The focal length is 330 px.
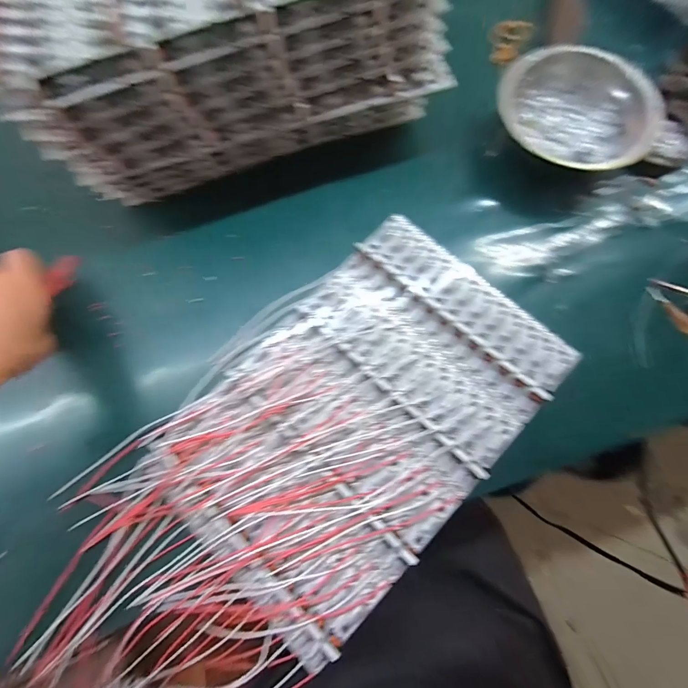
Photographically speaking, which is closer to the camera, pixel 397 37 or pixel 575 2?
pixel 397 37

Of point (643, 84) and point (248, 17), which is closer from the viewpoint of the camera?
point (248, 17)

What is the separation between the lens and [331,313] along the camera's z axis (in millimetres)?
280

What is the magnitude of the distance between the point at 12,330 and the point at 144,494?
0.503ft

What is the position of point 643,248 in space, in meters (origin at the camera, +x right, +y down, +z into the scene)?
(0.266, -0.085, 0.293)

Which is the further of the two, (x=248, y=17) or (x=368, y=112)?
(x=368, y=112)

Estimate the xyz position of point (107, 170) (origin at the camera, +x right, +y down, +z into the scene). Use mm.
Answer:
(-181, -133, 253)

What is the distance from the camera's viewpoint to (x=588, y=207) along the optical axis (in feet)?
1.021

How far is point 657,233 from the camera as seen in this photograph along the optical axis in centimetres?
28.8

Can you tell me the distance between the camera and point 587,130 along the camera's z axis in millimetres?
310

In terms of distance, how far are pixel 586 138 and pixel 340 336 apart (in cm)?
29.6

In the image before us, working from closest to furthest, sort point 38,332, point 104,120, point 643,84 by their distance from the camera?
point 104,120 < point 38,332 < point 643,84

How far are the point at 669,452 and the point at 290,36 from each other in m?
0.622

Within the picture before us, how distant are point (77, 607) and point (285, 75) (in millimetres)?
408

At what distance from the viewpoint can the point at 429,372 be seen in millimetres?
261

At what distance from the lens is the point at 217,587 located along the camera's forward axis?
0.768ft

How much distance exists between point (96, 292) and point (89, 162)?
0.401 feet

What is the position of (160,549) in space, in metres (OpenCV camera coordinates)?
(-0.136, 0.151, 0.243)

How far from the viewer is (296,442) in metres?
0.244

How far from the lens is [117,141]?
0.238 metres

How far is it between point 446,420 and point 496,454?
0.140 ft

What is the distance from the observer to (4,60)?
0.191m

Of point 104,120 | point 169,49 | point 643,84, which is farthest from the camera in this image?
point 643,84
